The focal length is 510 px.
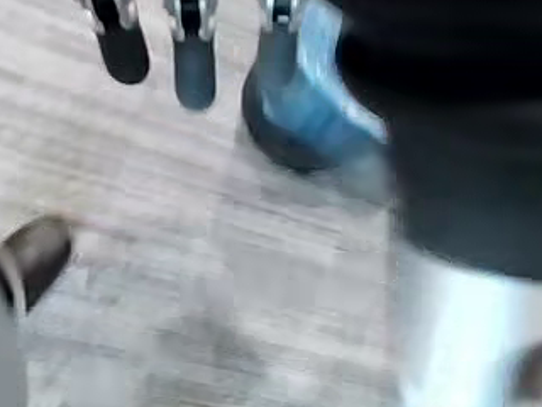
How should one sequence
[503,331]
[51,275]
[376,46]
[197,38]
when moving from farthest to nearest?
[51,275]
[197,38]
[503,331]
[376,46]

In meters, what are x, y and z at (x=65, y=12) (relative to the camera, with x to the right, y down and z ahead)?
(-0.235, -0.219, 0.576)

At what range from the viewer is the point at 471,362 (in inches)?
4.95

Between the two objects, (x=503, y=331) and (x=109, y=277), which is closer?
(x=503, y=331)

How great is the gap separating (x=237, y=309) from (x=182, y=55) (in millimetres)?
493

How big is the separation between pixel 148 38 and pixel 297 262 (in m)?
0.327

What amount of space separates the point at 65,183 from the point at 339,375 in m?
0.397

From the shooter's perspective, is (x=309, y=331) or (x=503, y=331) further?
(x=309, y=331)

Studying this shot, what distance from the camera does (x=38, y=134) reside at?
0.550 m

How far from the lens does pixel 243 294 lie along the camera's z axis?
61.3 centimetres

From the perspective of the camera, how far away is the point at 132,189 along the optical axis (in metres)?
0.580

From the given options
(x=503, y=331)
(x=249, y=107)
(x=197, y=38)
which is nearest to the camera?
(x=503, y=331)

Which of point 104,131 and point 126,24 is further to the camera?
point 104,131

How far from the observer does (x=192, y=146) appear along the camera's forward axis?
2.004 feet

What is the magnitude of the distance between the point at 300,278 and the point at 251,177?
0.459 feet

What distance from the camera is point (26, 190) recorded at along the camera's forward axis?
0.540 meters

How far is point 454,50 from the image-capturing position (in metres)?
0.048

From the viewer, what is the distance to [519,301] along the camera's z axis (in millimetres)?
103

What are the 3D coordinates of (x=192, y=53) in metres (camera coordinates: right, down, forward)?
(-0.022, -0.043, 0.144)

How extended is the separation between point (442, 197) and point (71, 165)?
1.762ft

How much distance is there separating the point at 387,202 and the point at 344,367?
221 millimetres

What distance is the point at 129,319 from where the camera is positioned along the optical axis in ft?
1.853

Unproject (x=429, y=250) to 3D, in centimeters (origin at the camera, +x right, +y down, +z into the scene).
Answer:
(3.0, 0.9, 9.9)
